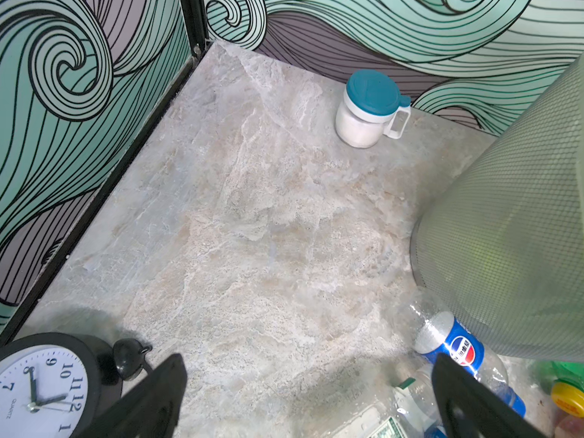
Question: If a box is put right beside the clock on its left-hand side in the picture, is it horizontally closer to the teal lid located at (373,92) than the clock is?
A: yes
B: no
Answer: B: no

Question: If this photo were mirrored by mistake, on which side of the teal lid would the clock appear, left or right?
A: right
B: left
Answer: A: right

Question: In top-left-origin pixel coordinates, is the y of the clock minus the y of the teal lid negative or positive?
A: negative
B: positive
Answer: B: positive

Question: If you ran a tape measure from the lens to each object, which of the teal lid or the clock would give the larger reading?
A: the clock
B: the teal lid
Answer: B: the teal lid

